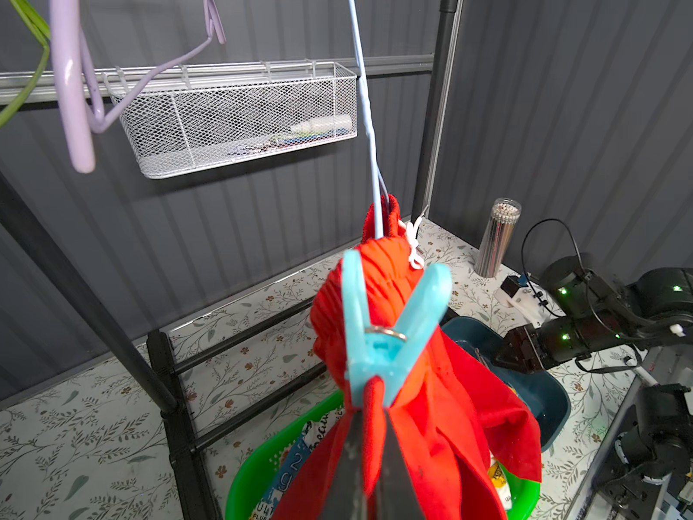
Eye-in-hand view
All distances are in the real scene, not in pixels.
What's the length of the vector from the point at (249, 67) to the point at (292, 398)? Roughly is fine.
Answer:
Around 58 centimeters
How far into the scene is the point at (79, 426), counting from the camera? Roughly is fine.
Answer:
Around 54 centimeters
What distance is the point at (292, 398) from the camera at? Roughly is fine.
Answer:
Around 56 centimeters
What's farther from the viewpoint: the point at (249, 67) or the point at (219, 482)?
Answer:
The point at (249, 67)
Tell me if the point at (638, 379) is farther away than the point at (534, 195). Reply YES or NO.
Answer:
NO
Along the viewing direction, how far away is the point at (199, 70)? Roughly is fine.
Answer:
Around 51 centimeters
